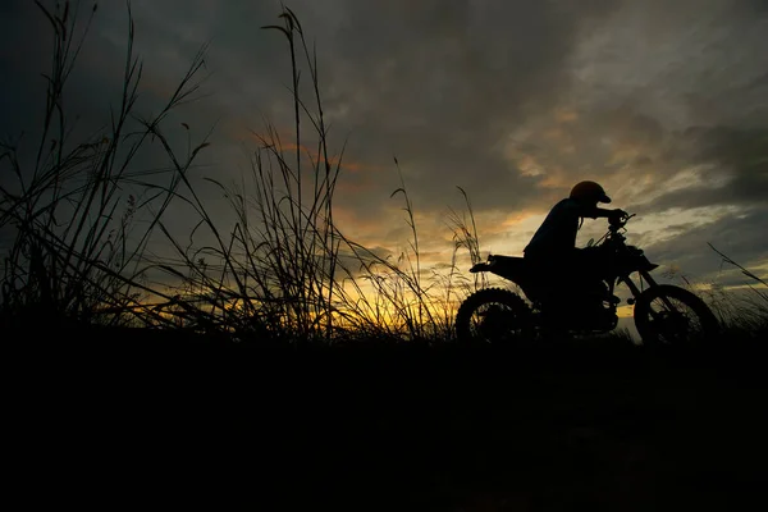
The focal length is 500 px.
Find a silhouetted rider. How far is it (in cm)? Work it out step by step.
Location: (563, 241)
Edge pixels: (556, 293), (588, 182)
Span in the image = sqrt((588 - 556)**2 + (293 - 182)**2) = 116 px
Actual span ~ 95.7 cm
Depth = focal length * actual span / span in the image = 500 * 95.7 / 116 = 412.5 cm
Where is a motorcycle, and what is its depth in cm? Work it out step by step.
Location: (571, 312)
Edge pixels: (461, 305), (699, 300)
Span in the image = sqrt((699 - 461)**2 + (305 - 300)**2) = 238 px
Actual span ~ 184.6 cm
Depth = focal length * actual span / span in the image = 500 * 184.6 / 238 = 387.8 cm
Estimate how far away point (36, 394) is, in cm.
152.6
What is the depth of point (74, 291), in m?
1.982
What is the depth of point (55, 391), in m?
1.541
